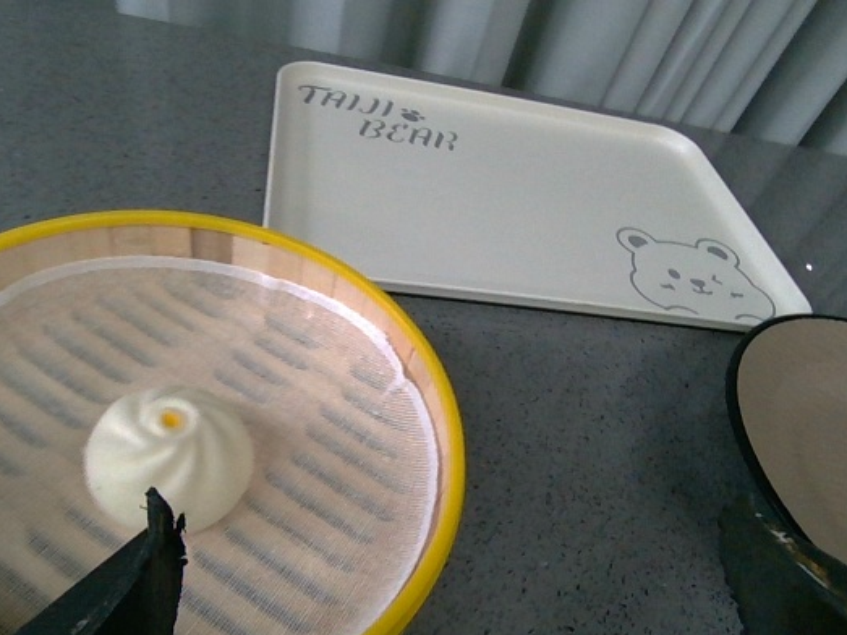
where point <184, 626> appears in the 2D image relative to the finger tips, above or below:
below
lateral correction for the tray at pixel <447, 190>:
right
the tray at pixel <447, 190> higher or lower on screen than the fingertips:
higher
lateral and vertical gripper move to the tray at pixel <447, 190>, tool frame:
right: 4.0 cm; down: 3.9 cm
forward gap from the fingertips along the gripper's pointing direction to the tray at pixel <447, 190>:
42.5 cm
